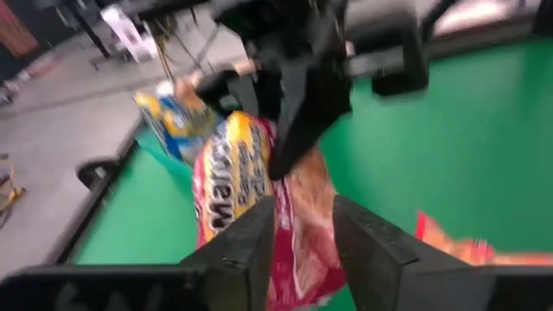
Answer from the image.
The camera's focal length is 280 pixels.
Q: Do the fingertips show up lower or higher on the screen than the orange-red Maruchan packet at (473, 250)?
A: higher
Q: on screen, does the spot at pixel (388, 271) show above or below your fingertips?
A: below
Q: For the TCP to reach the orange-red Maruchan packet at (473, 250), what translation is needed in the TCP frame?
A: 5.6 in to the right / 3.4 in down / 3.3 in forward
